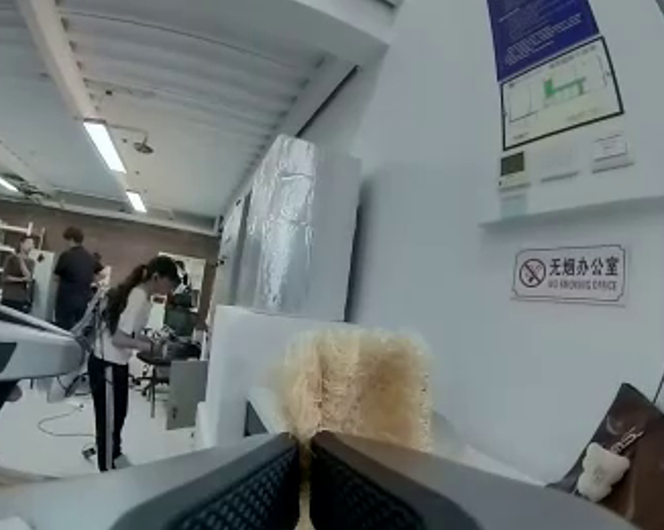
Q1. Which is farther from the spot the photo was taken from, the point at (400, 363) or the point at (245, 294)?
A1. The point at (245, 294)

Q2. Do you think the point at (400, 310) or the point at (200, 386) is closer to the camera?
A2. The point at (400, 310)

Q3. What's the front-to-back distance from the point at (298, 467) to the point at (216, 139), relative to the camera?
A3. 2.919 m

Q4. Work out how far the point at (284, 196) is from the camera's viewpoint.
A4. 1.108 m

